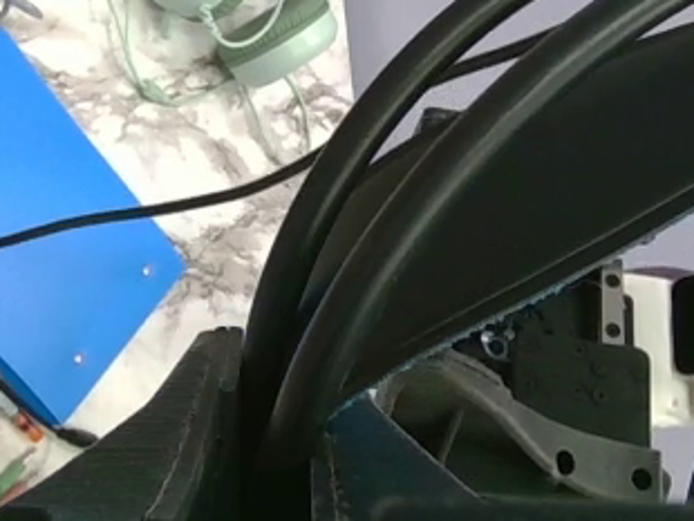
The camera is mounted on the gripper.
**Question:** Depth reading at the spot at pixel column 603, row 86?
**Answer:** The depth is 4.6 in.

**Question:** Camera-to-spot at pixel column 245, row 148 range?
**Answer:** 30.8 in or so.

**Question:** Would you say the spot at pixel column 193, row 224 or the spot at pixel column 681, row 291 is farther from the camera?
**Answer:** The spot at pixel column 193, row 224.

**Question:** Report the depth value at the spot at pixel column 72, row 499.
**Answer:** Its depth is about 3.0 in.

**Question:** Less than 20 in between the lens and the spot at pixel column 493, row 430? Answer yes or no.
**Answer:** yes

**Question:** What's the z-distance of the spot at pixel column 538, row 484 from the camera?
**Answer:** Its depth is about 11.1 in.

